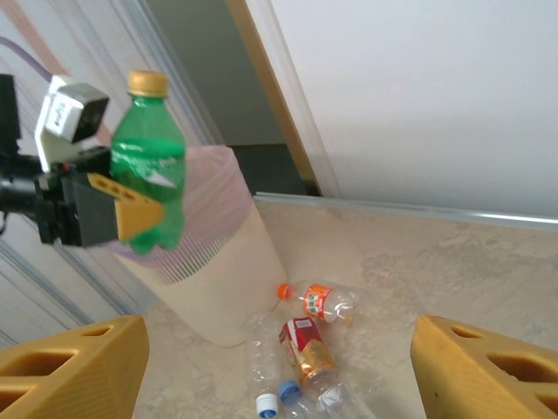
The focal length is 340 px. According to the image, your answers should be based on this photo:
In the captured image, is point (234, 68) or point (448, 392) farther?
point (234, 68)

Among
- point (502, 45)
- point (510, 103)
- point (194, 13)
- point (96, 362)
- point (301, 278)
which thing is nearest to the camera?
point (96, 362)

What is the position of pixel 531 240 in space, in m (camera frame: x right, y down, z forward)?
(0.425, 0.055, 0.569)

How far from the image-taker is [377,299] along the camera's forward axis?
1.952 feet

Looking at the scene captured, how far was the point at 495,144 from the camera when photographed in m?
0.624

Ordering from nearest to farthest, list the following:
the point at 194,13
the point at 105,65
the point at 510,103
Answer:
the point at 510,103
the point at 105,65
the point at 194,13

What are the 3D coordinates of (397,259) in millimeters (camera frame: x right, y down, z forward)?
(227, 99, 648)

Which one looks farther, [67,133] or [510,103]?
[510,103]

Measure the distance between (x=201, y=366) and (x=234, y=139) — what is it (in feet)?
10.323

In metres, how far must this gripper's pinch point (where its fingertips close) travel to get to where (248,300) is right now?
0.529

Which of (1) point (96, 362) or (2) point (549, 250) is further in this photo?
(2) point (549, 250)

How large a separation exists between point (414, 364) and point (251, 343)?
0.519 meters

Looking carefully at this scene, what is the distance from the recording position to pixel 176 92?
89.2 cm

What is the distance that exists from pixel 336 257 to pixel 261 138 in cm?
272.4

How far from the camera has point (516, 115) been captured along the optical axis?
57.3cm

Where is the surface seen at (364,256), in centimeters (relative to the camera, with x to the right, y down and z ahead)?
(17.6, 9.8, 68.7)

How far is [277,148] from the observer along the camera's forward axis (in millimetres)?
3295

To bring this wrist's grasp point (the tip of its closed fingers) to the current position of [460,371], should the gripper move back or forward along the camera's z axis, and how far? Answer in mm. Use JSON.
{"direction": "back", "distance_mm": 24}

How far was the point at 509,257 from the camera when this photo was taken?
559 millimetres

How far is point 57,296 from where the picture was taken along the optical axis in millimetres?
743

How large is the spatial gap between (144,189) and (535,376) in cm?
27.7

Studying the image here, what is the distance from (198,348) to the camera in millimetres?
667

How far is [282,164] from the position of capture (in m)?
2.996

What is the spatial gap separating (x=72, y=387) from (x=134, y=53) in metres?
0.902

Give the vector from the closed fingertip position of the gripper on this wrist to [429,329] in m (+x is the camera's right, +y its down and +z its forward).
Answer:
(0.037, -0.004, -0.010)

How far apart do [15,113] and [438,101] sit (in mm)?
639

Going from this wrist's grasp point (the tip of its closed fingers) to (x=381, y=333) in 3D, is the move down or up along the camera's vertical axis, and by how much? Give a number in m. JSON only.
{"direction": "down", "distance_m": 0.166}
